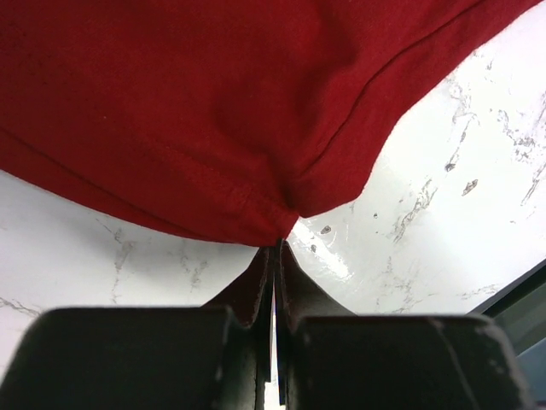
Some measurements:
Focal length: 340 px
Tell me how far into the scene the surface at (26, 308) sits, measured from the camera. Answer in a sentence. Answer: The range from the camera to the surface at (26, 308) is 5.3 inches.
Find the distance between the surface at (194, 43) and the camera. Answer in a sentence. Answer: The distance from the camera to the surface at (194, 43) is 4.0 inches.
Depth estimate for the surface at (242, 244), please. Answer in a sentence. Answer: The distance between the lens and the surface at (242, 244) is 5.8 inches.
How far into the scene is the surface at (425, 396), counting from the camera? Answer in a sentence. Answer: The surface at (425, 396) has a depth from the camera of 1.1 inches.
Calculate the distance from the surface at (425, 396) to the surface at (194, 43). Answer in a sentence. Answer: Between the surface at (425, 396) and the surface at (194, 43), the distance is 4.1 inches.
